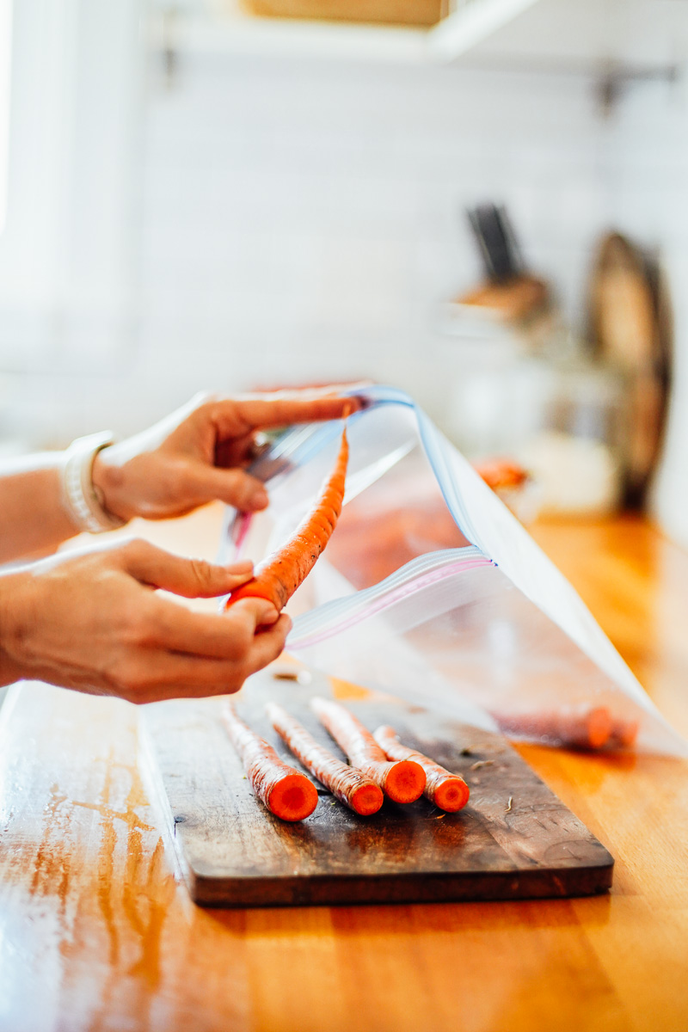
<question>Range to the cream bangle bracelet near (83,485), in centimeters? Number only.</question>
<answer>100</answer>
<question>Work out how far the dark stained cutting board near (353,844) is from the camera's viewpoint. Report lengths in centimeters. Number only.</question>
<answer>74</answer>
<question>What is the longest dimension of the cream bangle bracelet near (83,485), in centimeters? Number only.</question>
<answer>7</answer>
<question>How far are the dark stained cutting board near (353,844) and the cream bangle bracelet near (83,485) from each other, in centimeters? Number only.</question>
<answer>37</answer>
